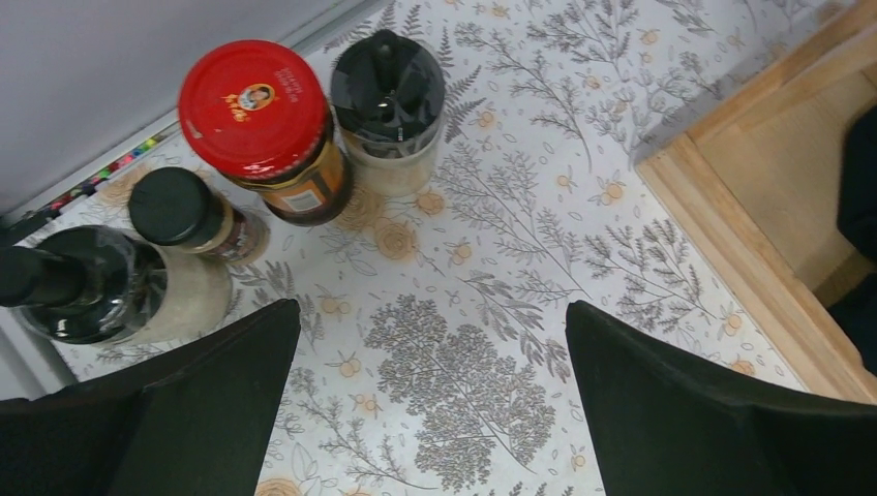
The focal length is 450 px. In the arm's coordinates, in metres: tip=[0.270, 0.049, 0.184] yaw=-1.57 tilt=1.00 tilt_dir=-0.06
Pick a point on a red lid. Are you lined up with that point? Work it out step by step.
Red lid: pixel (250, 109)
Where the gripper would land, going straight down: (414, 310)
Gap right in the picture ≈ -0.078 m
Gap up in the picture ≈ 0.090 m
Picture right, in the arm's axes = (cos(yaw), sin(yaw)) = (cos(-1.57), sin(-1.57)) = (0.001, -1.000)
Picture up, in the arm's axes = (-sin(yaw), cos(yaw)) = (1.000, 0.001)
Move = gap right × picture right + gap up × picture up = -0.078 × (0.001, -1.000) + 0.090 × (1.000, 0.001) = (0.090, 0.078) m
New position = tip + move = (0.270, 0.049) + (0.090, 0.078) = (0.360, 0.127) m
Length of the move = √(0.090² + 0.078²) = 0.119 m
Lined up (within 0.02 m)? 0.119 ≥ 0.02, so no
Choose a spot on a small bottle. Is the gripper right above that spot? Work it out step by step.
Small bottle: pixel (187, 219)
Where the gripper would land, going straight down: (414, 310)
Gap right in the picture ≈ -0.116 m
Gap up in the picture ≈ 0.045 m
Picture right, in the arm's axes = (cos(yaw), sin(yaw)) = (cos(-1.57), sin(-1.57)) = (0.001, -1.000)
Picture up, in the arm's axes = (-sin(yaw), cos(yaw)) = (1.000, 0.001)
Move = gap right × picture right + gap up × picture up = -0.116 × (0.001, -1.000) + 0.045 × (1.000, 0.001) = (0.045, 0.116) m
New position = tip + move = (0.270, 0.049) + (0.045, 0.116) = (0.315, 0.165) m
Length of the move = √(0.045² + 0.116²) = 0.124 m
Lined up (within 0.02 m)? 0.124 ≥ 0.02, so no
